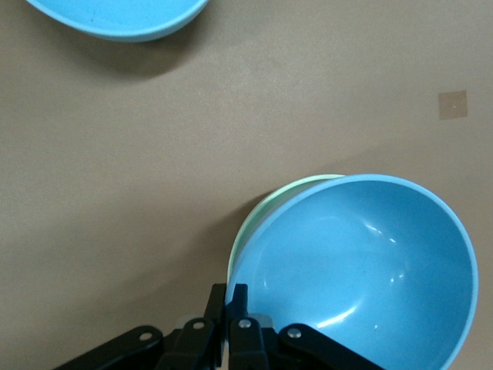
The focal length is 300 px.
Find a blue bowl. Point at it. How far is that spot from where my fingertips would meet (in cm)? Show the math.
Where the fingertips would meet: at (230, 301), depth ≈ 16.4 cm
Blue bowl: at (365, 260), depth ≈ 18.2 cm
Ahead = object depth - fingertip depth = 18.2 - 16.4 = 1.8 cm
Right of the fingertips ≈ 8.2 cm
Down from the fingertips ≈ -1.8 cm
Distance = √(ahead² + right² + down²) = √(1.8² + 8.2² + (-1.8)²) = 8.6 cm
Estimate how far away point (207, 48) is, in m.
0.227
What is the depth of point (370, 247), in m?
0.180
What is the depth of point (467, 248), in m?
0.145
